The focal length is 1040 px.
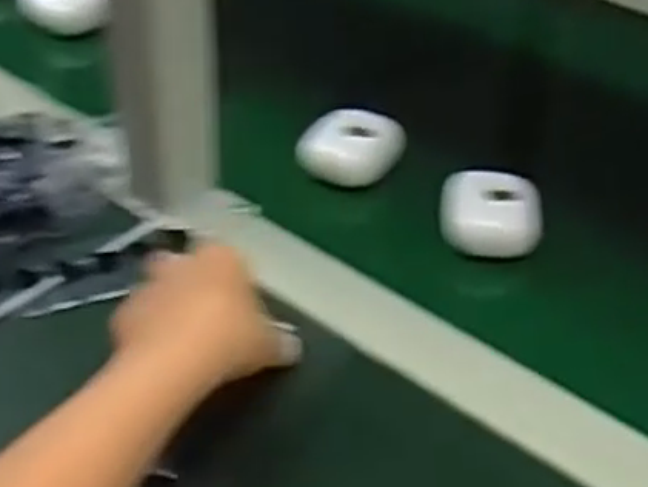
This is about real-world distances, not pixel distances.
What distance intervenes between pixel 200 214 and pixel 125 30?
11.3 cm

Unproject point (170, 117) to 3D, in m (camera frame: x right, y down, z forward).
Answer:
(-0.081, -0.066, 0.545)

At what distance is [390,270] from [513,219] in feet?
0.326

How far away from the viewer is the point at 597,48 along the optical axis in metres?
0.838

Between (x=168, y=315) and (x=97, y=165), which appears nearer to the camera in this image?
(x=168, y=315)

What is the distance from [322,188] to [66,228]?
0.152 m

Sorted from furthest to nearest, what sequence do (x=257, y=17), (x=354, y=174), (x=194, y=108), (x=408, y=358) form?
1. (x=257, y=17)
2. (x=354, y=174)
3. (x=194, y=108)
4. (x=408, y=358)

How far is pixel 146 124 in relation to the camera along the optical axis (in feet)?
1.789

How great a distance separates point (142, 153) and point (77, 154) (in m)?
0.045

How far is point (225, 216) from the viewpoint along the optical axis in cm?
57.9

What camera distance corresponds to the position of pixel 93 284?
1.781 feet

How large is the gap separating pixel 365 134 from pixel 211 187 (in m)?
0.097

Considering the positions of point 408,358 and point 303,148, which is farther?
point 303,148

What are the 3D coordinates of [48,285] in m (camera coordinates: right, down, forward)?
(-0.143, 0.022, 0.541)

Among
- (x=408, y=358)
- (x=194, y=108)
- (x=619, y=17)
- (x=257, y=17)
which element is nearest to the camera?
(x=408, y=358)

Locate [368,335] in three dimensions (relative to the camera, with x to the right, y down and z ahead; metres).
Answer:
(0.021, 0.044, 0.507)

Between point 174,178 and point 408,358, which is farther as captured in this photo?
point 174,178

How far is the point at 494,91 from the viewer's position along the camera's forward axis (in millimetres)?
993

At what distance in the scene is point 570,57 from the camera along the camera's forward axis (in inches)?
33.94

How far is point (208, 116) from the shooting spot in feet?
1.858

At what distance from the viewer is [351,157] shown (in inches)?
24.25

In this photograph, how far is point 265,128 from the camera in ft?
2.144

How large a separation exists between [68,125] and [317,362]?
22.0cm
